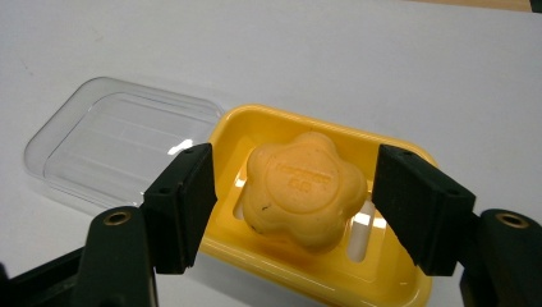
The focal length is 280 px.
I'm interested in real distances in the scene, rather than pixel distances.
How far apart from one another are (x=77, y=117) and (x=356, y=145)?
0.227 meters

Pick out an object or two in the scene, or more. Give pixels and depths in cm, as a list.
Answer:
- yellow soap dish (385, 283): 13.8 cm
- yellow flower-shaped soap (304, 188): 13.4 cm

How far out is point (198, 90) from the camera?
23.8 centimetres

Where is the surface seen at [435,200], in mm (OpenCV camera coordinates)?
(42, 12, 70)

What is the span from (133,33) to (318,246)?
0.284 meters

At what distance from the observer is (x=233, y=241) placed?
0.154 m

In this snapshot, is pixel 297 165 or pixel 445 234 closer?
pixel 445 234

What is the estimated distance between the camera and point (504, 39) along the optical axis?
0.242 metres

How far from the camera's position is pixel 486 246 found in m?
0.061

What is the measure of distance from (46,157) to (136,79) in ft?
0.311

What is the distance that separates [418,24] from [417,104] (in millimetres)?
98

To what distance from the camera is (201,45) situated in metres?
0.268

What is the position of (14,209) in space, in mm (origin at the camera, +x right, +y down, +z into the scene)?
(-179, 39, 194)

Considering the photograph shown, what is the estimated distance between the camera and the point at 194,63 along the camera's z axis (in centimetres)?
25.6

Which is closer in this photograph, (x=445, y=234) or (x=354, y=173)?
(x=445, y=234)

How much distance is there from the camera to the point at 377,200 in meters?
0.098

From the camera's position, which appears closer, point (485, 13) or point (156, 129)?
point (156, 129)

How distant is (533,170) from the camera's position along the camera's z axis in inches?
7.04
